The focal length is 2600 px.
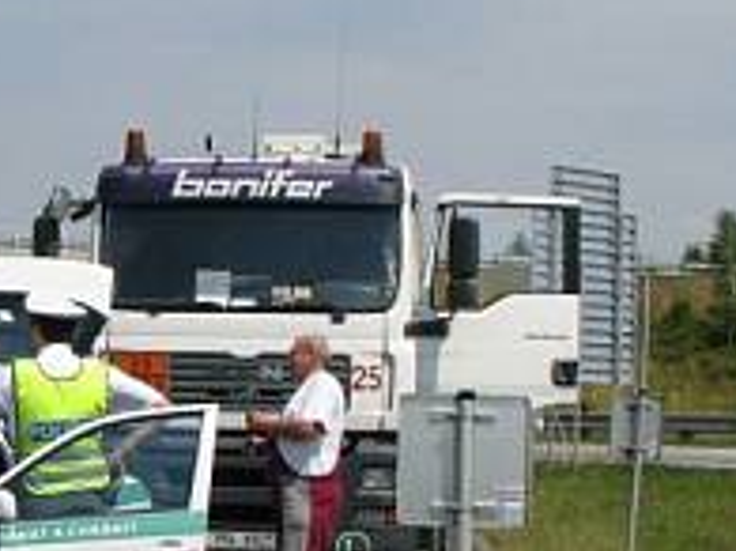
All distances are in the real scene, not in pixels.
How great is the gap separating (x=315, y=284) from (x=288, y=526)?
3.60 meters

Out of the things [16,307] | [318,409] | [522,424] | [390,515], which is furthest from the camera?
[16,307]

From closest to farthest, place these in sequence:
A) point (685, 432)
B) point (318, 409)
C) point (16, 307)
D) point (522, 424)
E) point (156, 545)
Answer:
point (522, 424)
point (156, 545)
point (318, 409)
point (16, 307)
point (685, 432)

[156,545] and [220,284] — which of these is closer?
[156,545]

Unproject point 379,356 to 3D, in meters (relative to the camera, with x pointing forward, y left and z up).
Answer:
(16.51, -0.07, -0.51)

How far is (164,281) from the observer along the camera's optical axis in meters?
17.0

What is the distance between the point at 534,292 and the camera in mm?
17880

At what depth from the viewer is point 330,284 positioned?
16.8m

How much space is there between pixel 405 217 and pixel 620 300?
2.64 metres

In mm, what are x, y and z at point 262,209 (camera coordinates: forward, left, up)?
(17013, 692, 432)

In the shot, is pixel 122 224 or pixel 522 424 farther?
pixel 122 224

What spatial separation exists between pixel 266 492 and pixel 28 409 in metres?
5.41

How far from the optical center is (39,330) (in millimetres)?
11919

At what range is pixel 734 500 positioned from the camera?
30942 millimetres

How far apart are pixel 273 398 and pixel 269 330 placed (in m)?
0.45

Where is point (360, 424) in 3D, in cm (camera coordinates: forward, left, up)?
(1643, 5, -94)

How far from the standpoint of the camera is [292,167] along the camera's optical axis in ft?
56.5

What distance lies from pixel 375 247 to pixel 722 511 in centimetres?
1263

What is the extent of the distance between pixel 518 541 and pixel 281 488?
9837 millimetres

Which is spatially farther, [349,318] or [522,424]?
[349,318]

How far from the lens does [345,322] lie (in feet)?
54.4

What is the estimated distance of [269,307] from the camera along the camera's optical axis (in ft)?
54.7

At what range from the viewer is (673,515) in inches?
1106
